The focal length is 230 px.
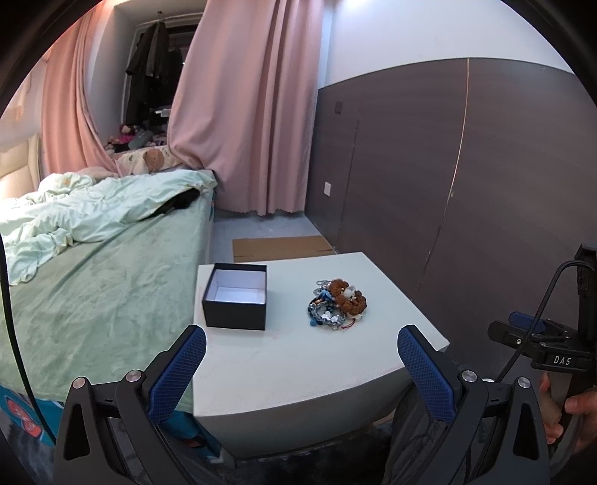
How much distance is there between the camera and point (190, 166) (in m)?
1.518

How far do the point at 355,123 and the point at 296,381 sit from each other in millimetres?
1389

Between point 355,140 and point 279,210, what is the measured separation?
3.742 ft

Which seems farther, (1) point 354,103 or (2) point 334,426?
(1) point 354,103

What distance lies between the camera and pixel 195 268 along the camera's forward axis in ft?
1.733

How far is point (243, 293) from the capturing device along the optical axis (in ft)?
1.493

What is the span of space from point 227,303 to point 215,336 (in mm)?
67

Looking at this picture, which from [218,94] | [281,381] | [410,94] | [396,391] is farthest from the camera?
[218,94]

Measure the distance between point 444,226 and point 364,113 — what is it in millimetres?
818

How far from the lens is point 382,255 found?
1108 mm

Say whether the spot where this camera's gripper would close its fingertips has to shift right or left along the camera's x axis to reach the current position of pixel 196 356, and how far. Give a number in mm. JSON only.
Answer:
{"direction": "left", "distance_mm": 50}

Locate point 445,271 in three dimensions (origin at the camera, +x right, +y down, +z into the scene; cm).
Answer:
(53.8, 4.3, 73.3)

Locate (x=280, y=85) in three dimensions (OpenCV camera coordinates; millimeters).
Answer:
(-157, -1340, 1397)

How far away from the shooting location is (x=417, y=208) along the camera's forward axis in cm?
84.8

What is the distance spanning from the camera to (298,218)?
2092mm

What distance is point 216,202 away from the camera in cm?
178.5

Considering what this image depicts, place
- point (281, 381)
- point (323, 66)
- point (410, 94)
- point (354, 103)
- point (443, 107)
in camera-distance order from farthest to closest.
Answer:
1. point (323, 66)
2. point (354, 103)
3. point (410, 94)
4. point (443, 107)
5. point (281, 381)

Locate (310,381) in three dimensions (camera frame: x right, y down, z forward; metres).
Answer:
(0.015, 0.176, 0.298)

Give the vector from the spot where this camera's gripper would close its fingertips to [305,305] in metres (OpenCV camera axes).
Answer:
(0.009, 0.057, 0.317)

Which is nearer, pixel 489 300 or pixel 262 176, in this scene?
pixel 489 300

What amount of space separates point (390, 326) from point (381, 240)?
76.9 centimetres

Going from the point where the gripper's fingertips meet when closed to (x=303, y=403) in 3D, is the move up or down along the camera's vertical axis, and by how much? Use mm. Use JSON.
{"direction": "down", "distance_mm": 164}

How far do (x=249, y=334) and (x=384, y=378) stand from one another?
0.234 m

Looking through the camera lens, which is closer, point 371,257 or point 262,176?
point 371,257

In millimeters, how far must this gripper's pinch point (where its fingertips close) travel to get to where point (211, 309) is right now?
262

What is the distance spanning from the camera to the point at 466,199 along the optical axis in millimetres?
612

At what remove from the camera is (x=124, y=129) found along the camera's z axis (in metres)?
1.703
